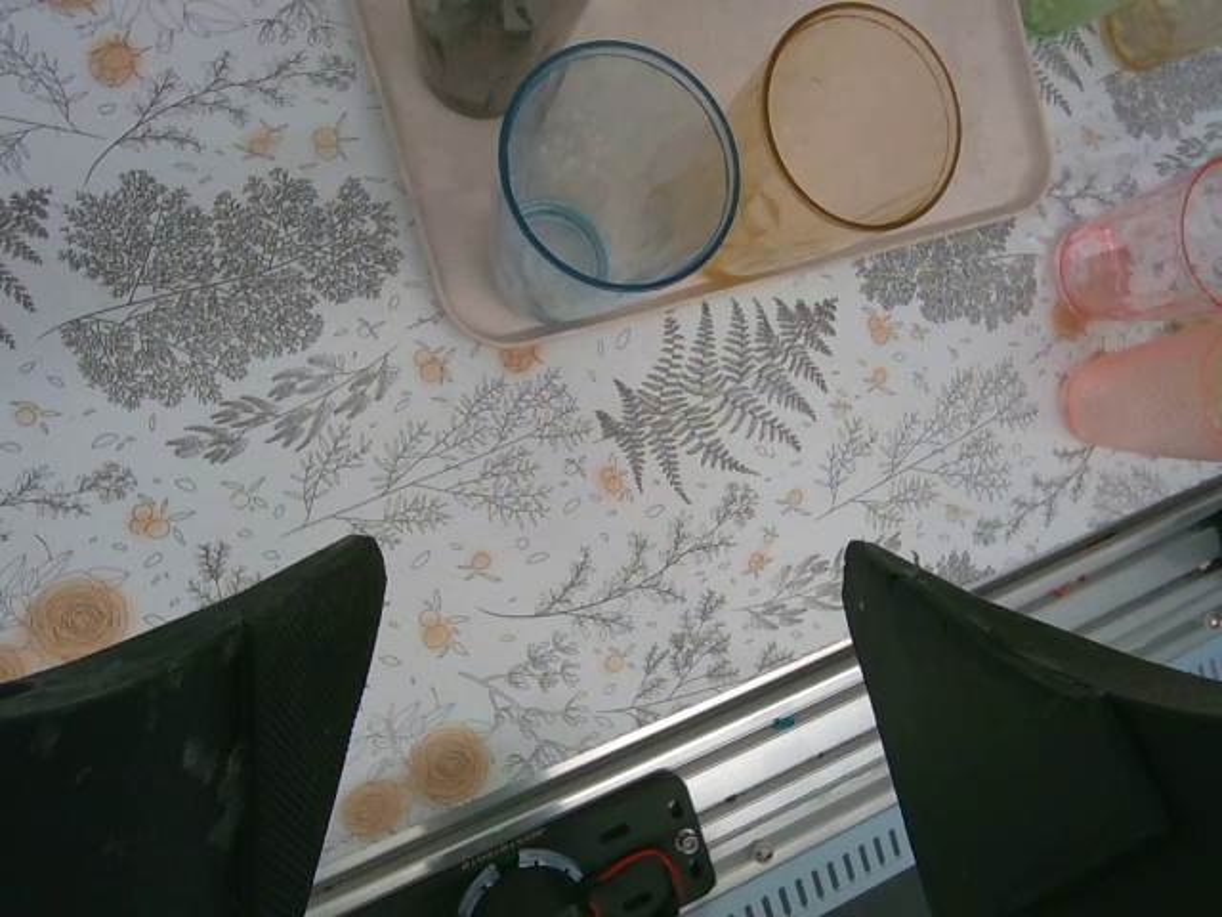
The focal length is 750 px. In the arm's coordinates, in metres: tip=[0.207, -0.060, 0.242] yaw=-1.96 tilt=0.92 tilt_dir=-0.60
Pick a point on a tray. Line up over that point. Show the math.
Tray: at (718, 39)
Spot straight below the gripper: (495, 507)
Error right in the image ≈ 0.119 m
Error up in the image ≈ 0.254 m
Image right, in the arm's axes = (cos(yaw), sin(yaw)) = (cos(-1.96), sin(-1.96)) = (-0.379, -0.925)
Image up, in the arm's axes = (-sin(yaw), cos(yaw)) = (0.925, -0.379)
Move = error right * image right + error up * image up = 0.119 * (-0.379, -0.925) + 0.254 * (0.925, -0.379) = (0.190, -0.206) m
New position = tip + move = (0.207, -0.060) + (0.190, -0.206) = (0.397, -0.266) m
Distance to move = sqrt(0.190^2 + (-0.206)^2) = 0.280 m
Already lined up (within 0.02 m)? 0.280 >= 0.02, so no
